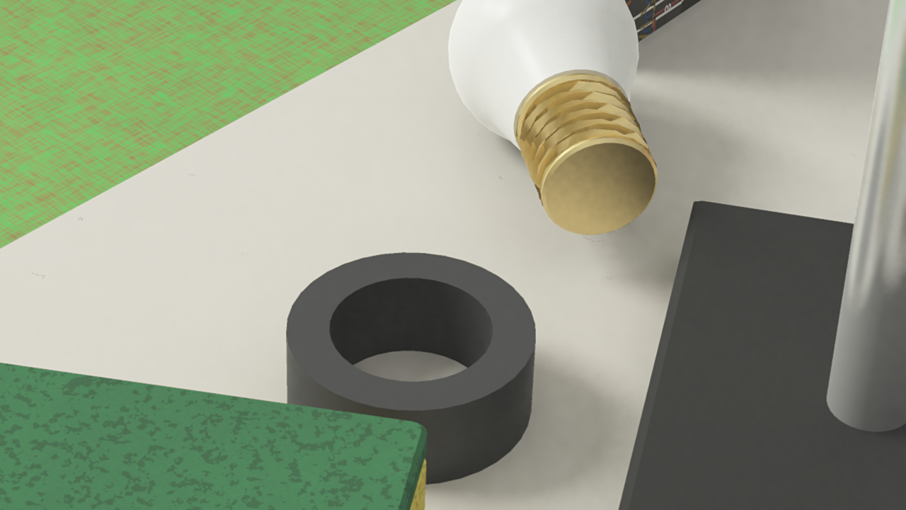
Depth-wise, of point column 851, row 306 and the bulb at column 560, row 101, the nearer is point column 851, row 306.
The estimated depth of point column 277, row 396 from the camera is 49.6 cm.
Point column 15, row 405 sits 43.5 cm from the camera.
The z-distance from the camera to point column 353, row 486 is 42.1 cm.
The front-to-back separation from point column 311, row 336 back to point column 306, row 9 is 146.9 cm.
